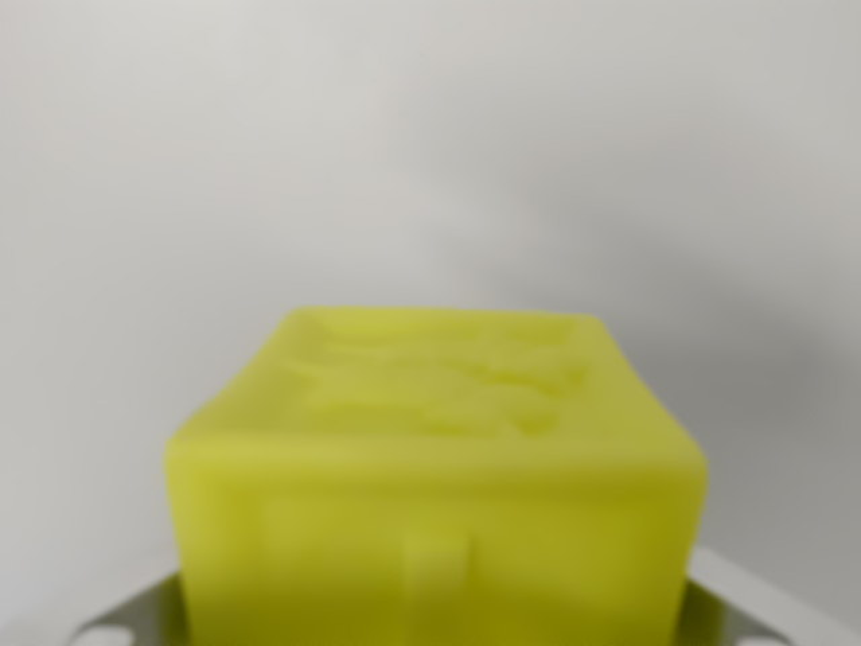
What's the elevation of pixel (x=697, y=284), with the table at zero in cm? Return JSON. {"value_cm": 0.0}
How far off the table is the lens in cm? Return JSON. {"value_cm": 24.9}
